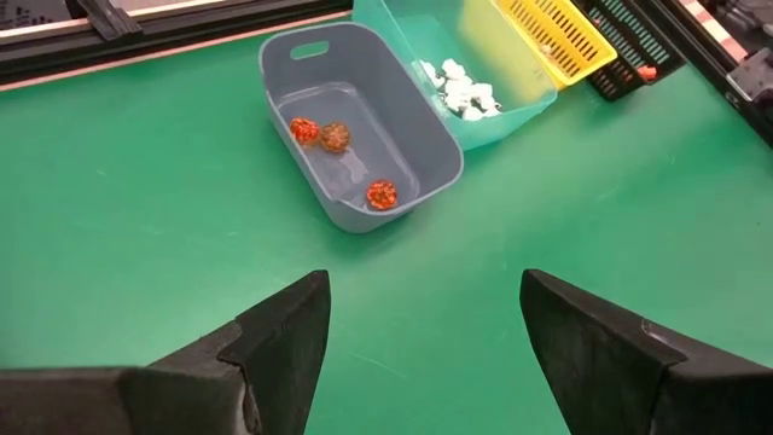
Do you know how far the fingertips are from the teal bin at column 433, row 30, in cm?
39.3
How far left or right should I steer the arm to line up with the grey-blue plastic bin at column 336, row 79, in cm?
left 5.8
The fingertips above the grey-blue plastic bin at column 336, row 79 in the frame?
no
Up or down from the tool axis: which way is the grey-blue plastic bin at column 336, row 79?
up
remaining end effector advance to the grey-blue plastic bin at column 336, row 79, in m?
0.265
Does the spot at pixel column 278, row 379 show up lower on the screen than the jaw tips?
yes
